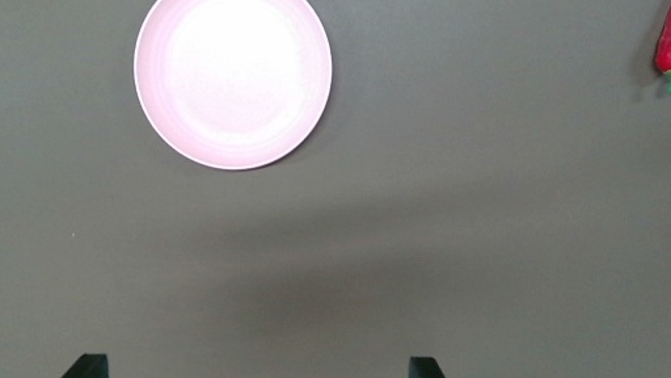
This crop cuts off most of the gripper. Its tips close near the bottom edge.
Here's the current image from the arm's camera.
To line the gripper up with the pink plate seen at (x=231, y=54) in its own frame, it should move 5.2 cm left and 15.2 cm up.
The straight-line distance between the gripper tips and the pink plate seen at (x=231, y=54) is 39.7 cm.
